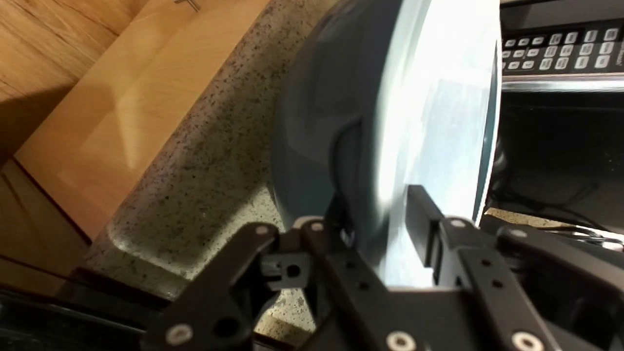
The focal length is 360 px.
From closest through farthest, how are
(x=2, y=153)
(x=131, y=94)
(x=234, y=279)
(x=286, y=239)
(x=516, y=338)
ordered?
1. (x=516, y=338)
2. (x=234, y=279)
3. (x=286, y=239)
4. (x=131, y=94)
5. (x=2, y=153)

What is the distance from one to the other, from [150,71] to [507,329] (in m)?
0.595

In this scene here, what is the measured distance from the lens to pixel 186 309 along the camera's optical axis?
8.7 centimetres

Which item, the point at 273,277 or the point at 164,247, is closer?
the point at 273,277

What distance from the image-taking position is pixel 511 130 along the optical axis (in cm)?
49.6

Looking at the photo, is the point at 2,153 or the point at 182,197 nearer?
the point at 182,197

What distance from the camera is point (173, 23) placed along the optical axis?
63.9cm

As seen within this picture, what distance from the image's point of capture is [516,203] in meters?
0.663

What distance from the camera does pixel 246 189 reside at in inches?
12.58

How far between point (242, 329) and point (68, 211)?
1.461ft

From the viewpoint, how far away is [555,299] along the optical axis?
117mm

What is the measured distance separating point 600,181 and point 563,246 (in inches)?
19.85

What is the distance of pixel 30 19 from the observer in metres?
0.826

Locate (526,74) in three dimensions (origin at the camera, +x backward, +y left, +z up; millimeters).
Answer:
(-398, -236, 113)

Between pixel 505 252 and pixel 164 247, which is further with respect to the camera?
pixel 164 247

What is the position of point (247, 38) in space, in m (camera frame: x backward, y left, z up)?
(-0.299, 0.056, 0.115)

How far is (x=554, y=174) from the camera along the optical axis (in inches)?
21.69

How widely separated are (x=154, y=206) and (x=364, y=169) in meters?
0.191

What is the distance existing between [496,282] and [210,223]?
0.249m

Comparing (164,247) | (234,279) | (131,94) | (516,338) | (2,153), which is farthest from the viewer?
(2,153)

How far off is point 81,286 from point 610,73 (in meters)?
0.477

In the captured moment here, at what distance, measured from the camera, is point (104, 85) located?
2.252ft

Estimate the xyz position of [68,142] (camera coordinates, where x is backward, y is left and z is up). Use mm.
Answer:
(-612, 421, 57)
